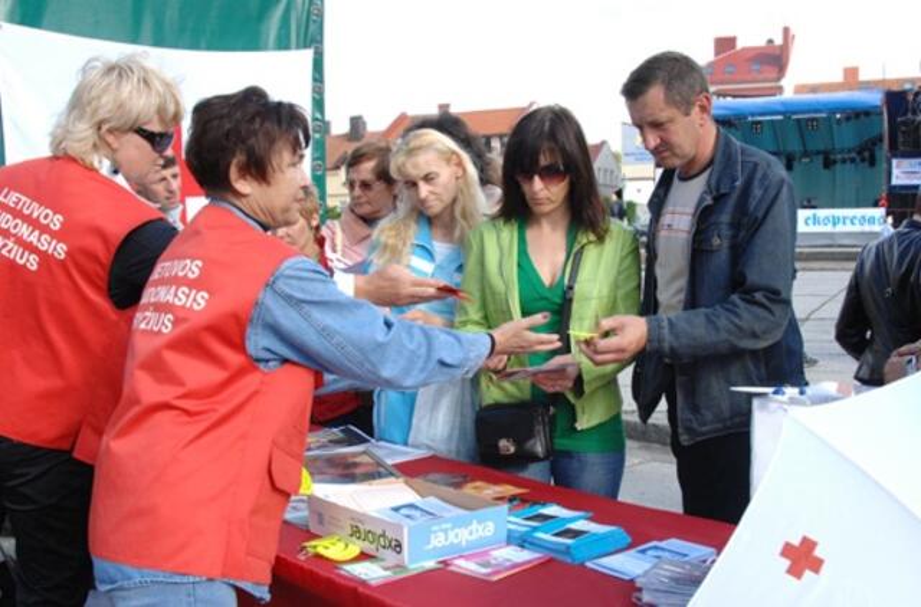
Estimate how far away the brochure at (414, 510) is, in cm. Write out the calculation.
Edges: (379, 516), (457, 507)
Real size ≈ 16.7 cm
Apparent size = sqrt((457 - 379)^2 + (516 - 507)^2) = 79 px
Focal length ≈ 960 px
Distance = focal length * real size / apparent size = 960 * 16.7 / 79 = 202.9 cm
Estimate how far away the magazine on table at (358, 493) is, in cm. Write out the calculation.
Edges: (310, 498), (414, 490)
Real size ≈ 23.4 cm
Apparent size = sqrt((414 - 310)^2 + (498 - 490)^2) = 104 px
Distance = focal length * real size / apparent size = 960 * 23.4 / 104 = 216.0 cm
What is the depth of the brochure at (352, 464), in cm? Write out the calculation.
Edges: (306, 469), (389, 465)
Real size ≈ 21.4 cm
Apparent size = sqrt((389 - 306)^2 + (469 - 465)^2) = 83 px
Distance = focal length * real size / apparent size = 960 * 21.4 / 83 = 247.5 cm
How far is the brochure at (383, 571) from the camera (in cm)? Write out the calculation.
Edges: (338, 567), (439, 567)
Real size ≈ 19.9 cm
Apparent size = 439 - 338 = 101 px
Distance = focal length * real size / apparent size = 960 * 19.9 / 101 = 189.1 cm
